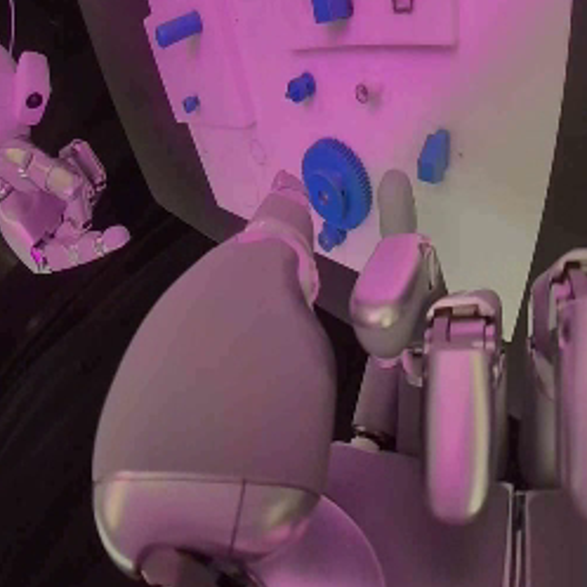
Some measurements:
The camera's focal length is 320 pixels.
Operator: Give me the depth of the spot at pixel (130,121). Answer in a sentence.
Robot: The estimated depth of the spot at pixel (130,121) from the camera is 533mm.
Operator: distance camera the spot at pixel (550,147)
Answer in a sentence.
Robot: The camera depth at the spot at pixel (550,147) is 115mm.
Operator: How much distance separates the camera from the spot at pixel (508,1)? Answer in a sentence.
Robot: Relative to the camera, the spot at pixel (508,1) sits at a depth of 93mm.
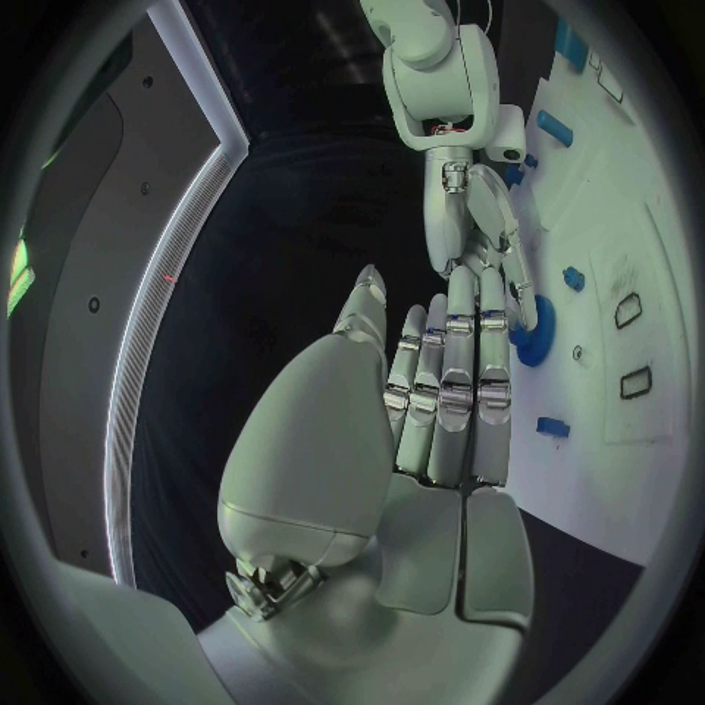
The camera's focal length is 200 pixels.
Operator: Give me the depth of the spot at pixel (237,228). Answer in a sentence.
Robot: The estimated depth of the spot at pixel (237,228) from the camera is 831mm.
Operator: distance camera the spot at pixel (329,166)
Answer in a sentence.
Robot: The camera depth at the spot at pixel (329,166) is 805mm.
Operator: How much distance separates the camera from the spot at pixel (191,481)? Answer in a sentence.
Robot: Relative to the camera, the spot at pixel (191,481) sits at a depth of 603mm.
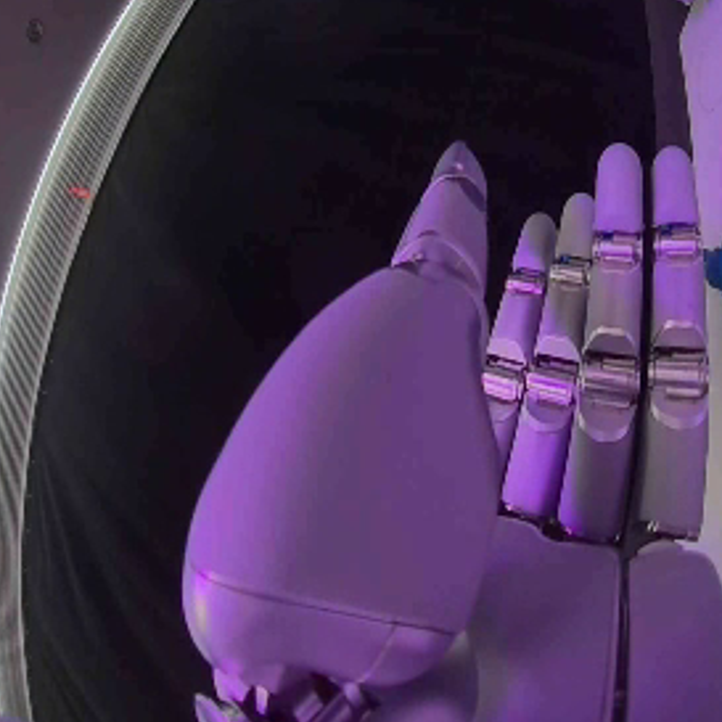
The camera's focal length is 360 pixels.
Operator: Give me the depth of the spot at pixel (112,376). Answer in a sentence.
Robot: The estimated depth of the spot at pixel (112,376) from the camera is 836mm.
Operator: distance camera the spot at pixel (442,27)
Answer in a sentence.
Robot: The camera depth at the spot at pixel (442,27) is 640mm.
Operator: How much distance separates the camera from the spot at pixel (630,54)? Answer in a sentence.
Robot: Relative to the camera, the spot at pixel (630,54) sits at a depth of 491mm.
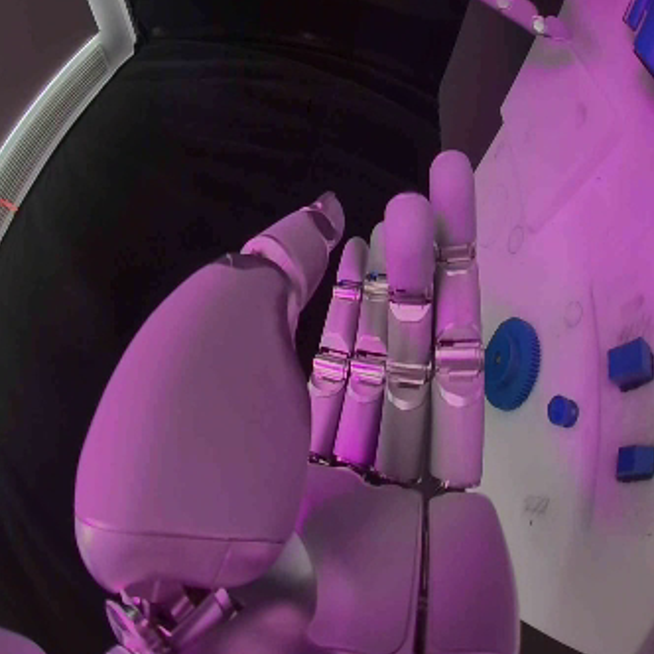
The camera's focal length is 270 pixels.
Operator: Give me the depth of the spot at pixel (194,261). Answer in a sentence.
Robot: The estimated depth of the spot at pixel (194,261) from the camera is 621mm.
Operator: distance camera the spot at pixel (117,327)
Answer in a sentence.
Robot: The camera depth at the spot at pixel (117,327) is 551mm.
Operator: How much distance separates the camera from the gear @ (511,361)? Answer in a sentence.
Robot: Relative to the camera, the gear @ (511,361) sits at a depth of 183mm.
